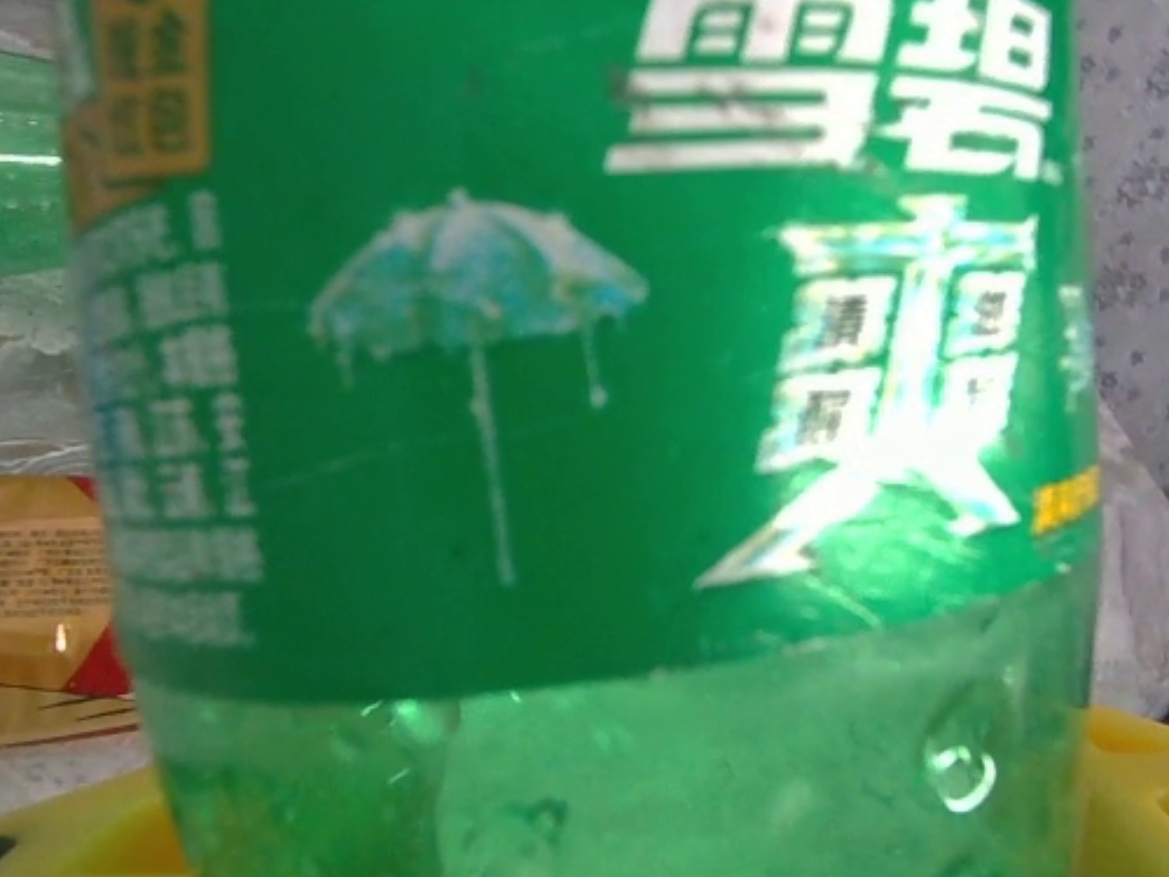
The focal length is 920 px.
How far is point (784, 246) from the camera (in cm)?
4.9
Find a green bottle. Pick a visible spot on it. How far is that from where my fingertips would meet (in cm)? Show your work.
Where the fingertips would meet: pixel (711, 746), depth ≈ 9.3 cm
Green bottle: pixel (580, 246), depth ≈ 4.8 cm
Forward = object depth - fingertip depth = 4.8 - 9.3 = -4.5 cm
Right of the fingertips ≈ -0.7 cm
Down from the fingertips ≈ -4.3 cm
Straight-line distance = √(forward² + right² + down²) = √((-4.5)² + (-0.7)² + (-4.3)²) = 6.3 cm
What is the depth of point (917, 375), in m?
0.052
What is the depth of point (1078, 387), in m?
0.061
